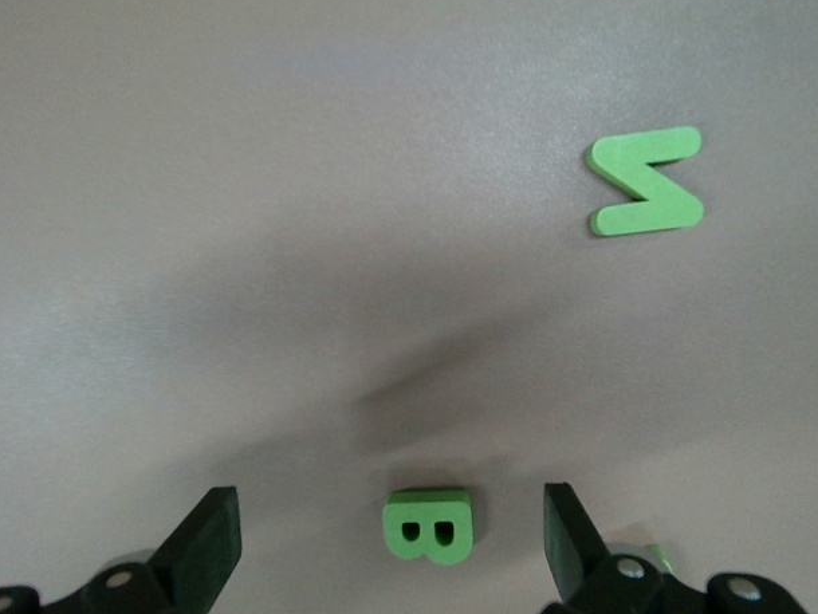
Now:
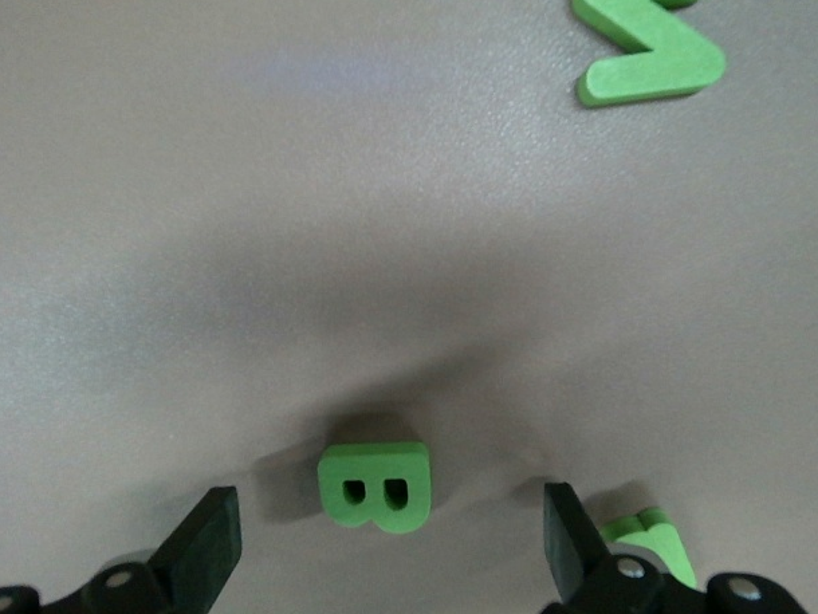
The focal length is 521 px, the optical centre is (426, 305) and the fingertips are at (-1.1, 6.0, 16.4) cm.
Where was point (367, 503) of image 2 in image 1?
[421, 540]
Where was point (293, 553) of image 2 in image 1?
[357, 577]
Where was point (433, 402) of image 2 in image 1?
[473, 457]
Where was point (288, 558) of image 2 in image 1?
[353, 581]
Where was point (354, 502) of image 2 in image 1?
[411, 539]
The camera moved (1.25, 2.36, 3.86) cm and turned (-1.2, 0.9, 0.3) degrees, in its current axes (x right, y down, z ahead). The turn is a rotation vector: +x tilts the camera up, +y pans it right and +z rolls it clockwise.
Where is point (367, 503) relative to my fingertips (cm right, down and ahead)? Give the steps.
Match in image 1: (421, 540)
Lens distortion: small
Corrected for the turn = (421, 540) rotated by (1.2, -0.9, -0.3) degrees = (414, 527)
Disparity in x = 414 - 367 = 47 px
Pixels from centre = 414 - 426 = -12 px
Depth = (focal length * move right - pixels from centre * move ahead) / disparity = (521 * 1.25 - (-12) * 3.86) / 47 = (651.25 - (-46.32)) / 47 = 697.57 / 47 = 14.8 cm
Right of the camera = (x - centre x) * depth / focal length = (367 - 426) * 14.8 / 521 = -1.7 cm
Down from the camera = (y - centre y) * depth / focal length = (503 - 305) * 14.8 / 521 = 5.6 cm
From the fingertips = (right, down, depth) - fingertips = (-1.7, 5.6, 14.8) - (-1.1, 6.0, 16.4) = (-0.6, -0.4, -1.6) cm
Between the fingers? yes
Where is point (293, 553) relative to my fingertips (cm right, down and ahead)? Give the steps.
Match in image 1: (357, 577)
Lens distortion: small
Corrected for the turn = (357, 577) rotated by (1.2, -0.9, -0.3) degrees = (351, 564)
Disparity in x = 351 - 293 = 58 px
Pixels from centre = 351 - 426 = -75 px
Depth = (focal length * move right - pixels from centre * move ahead) / disparity = (521 * 1.25 - (-75) * 3.86) / 58 = (651.25 - (-289.5)) / 58 = 940.75 / 58 = 16.2 cm
Right of the camera = (x - centre x) * depth / focal length = (293 - 426) * 16.2 / 521 = -4.1 cm
Down from the camera = (y - centre y) * depth / focal length = (553 - 305) * 16.2 / 521 = 7.7 cm
From the fingertips = (right, down, depth) - fingertips = (-4.1, 7.7, 16.2) - (-1.1, 6.0, 16.4) = (-3.0, 1.7, -0.2) cm
Between the fingers? maybe
